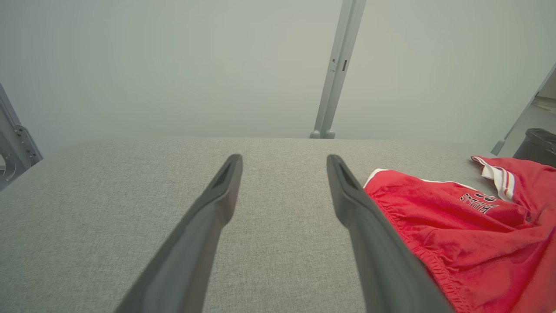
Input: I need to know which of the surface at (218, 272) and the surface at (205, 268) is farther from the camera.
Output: the surface at (218, 272)
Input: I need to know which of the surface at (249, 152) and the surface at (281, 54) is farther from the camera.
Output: the surface at (281, 54)
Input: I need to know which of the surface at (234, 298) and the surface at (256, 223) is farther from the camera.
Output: the surface at (256, 223)
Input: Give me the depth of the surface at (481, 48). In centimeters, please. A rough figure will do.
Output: 74 cm
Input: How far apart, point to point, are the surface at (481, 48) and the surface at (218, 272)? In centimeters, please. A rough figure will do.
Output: 110 cm
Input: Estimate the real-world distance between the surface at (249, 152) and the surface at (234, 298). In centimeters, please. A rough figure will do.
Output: 25 cm
